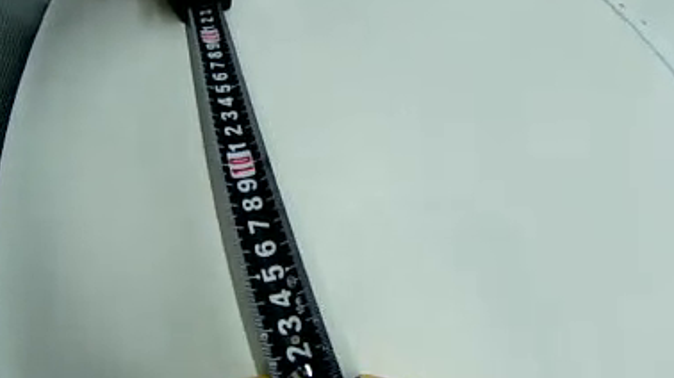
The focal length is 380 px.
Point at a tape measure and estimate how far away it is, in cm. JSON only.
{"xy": [279, 305], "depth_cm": 13.0}
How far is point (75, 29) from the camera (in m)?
0.23
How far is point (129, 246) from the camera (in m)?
0.15
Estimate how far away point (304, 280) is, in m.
0.14
